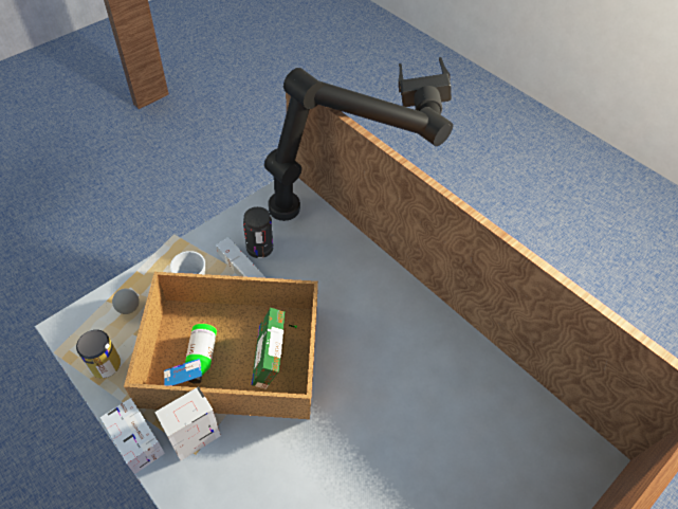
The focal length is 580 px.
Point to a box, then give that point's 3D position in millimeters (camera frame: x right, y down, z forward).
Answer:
[237,259], at (-271, 14, 1538)

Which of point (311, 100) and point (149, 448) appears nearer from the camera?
point (149, 448)

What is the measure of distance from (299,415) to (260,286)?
1.058 feet

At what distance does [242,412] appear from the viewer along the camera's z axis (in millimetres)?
1311

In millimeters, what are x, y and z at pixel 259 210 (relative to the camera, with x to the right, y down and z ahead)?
(-208, -116, 1510)

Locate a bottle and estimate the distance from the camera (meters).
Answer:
[201, 347], 1.352 meters

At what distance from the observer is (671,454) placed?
102.8 centimetres

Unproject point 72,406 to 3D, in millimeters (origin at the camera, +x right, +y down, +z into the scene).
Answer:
(-1000, 571, 2136)

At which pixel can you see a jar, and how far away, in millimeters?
(258, 232), 1492 millimeters

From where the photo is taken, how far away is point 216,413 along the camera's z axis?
4.340 feet

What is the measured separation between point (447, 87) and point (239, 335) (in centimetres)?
84.5

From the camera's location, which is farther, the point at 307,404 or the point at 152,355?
the point at 152,355

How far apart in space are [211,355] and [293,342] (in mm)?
205

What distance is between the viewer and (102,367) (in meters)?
1.314

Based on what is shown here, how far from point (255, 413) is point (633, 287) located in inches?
77.36

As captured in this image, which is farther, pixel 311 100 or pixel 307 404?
pixel 311 100

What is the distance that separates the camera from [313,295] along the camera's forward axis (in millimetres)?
1386

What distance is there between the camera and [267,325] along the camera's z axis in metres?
1.341

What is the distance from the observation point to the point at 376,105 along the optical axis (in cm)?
142.7

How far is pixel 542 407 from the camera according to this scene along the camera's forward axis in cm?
138.1

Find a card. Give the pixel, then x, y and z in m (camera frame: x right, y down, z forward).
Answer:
(182, 373), at (-0.357, 0.269, 1.309)
